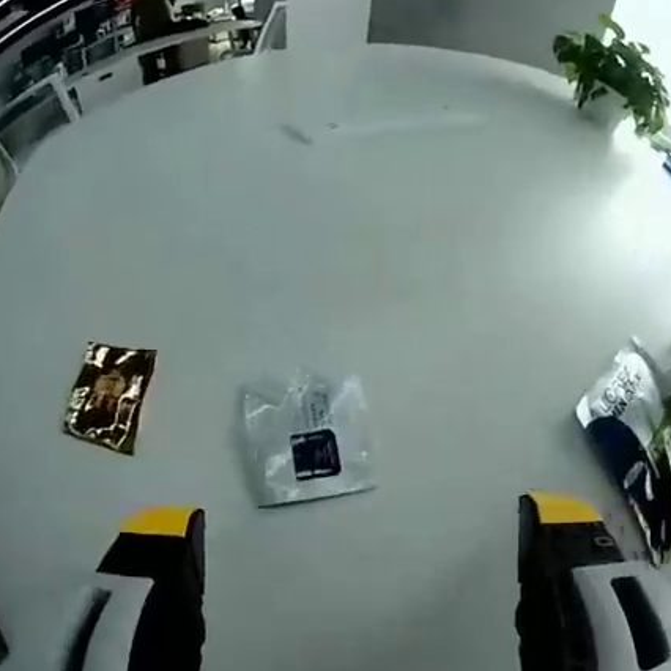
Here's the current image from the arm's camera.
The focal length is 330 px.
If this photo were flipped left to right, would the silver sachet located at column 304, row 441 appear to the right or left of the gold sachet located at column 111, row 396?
Left.
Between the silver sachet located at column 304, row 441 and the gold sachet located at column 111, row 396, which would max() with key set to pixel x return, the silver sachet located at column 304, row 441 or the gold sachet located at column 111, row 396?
The silver sachet.
